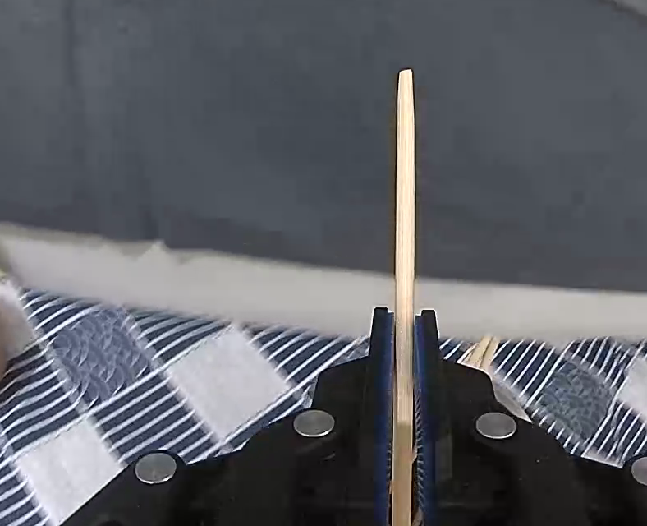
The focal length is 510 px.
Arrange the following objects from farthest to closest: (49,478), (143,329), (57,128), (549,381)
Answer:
(549,381), (143,329), (57,128), (49,478)

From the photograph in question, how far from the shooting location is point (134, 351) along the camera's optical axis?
387 mm

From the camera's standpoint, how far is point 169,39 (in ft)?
0.93

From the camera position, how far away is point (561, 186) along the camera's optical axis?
375 millimetres

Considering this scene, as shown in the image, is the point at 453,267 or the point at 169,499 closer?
the point at 169,499

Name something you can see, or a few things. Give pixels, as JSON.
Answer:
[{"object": "wooden chopstick", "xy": [406, 190]}]

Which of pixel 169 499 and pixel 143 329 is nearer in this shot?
pixel 169 499

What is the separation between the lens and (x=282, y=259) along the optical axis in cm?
45.8

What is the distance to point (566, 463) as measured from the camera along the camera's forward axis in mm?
67

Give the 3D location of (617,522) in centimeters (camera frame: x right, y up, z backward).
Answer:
(4.2, -4.2, -6.1)

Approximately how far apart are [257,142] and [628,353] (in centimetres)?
44.2

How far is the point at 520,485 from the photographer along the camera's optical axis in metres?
0.07

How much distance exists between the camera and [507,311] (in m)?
0.49

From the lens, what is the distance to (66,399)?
0.35 m

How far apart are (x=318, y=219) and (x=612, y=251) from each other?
296 mm

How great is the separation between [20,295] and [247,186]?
0.745 ft

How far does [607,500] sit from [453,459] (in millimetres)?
26

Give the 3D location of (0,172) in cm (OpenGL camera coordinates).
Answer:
(-28.9, 6.8, -37.6)
